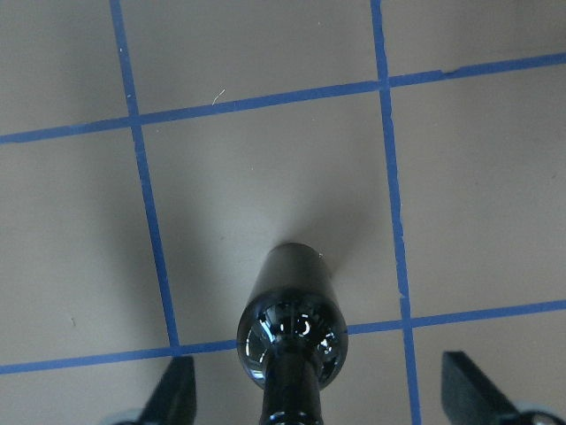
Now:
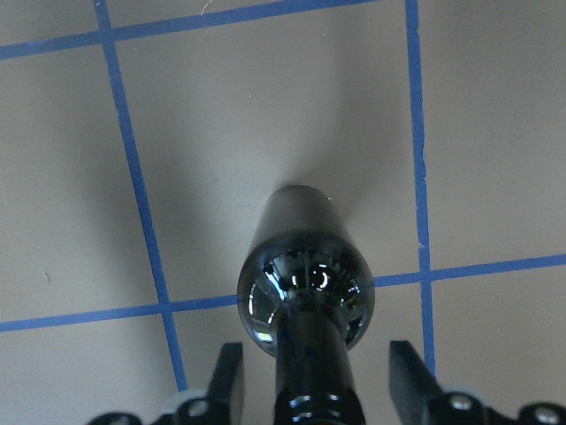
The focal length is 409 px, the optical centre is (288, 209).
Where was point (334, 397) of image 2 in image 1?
[302, 414]
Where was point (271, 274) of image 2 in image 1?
[263, 322]
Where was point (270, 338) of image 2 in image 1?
[262, 375]
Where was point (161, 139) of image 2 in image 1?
[177, 204]
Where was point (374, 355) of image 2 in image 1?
[363, 396]
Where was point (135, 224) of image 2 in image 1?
[152, 276]
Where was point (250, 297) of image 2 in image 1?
[247, 340]
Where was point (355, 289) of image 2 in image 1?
[331, 335]
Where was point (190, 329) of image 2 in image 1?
[197, 371]
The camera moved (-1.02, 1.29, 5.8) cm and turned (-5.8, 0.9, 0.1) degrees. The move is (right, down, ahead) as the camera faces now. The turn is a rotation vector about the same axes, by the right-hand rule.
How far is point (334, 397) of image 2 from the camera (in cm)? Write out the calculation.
Same point in image 1: (302, 414)
Lens distortion: small
With the camera's turn undone = (302, 414) rotated by (5.8, -0.9, -0.1) degrees = (295, 364)
Parallax in x = 295 - 334 = -39 px
Pixels from centre = 295 - 288 = 7 px
Depth = (focal length * move right - pixels from centre * move ahead) / parallax = (409 * (-1.02) - 7 * 5.8) / (-39) = (-417.18 - 40.6) / (-39) = -457.78 / (-39) = 11.7 cm
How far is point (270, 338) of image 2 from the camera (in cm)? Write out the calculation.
Same point in image 1: (262, 375)
Lens distortion: small
With the camera's turn undone = (262, 375) rotated by (5.8, -0.9, -0.1) degrees = (257, 329)
Parallax in x = 257 - 270 = -13 px
Pixels from centre = 257 - 288 = -31 px
Depth = (focal length * move right - pixels from centre * move ahead) / parallax = (409 * (-1.02) - (-31) * 5.8) / (-13) = (-417.18 - (-179.8)) / (-13) = -237.38 / (-13) = 18.3 cm
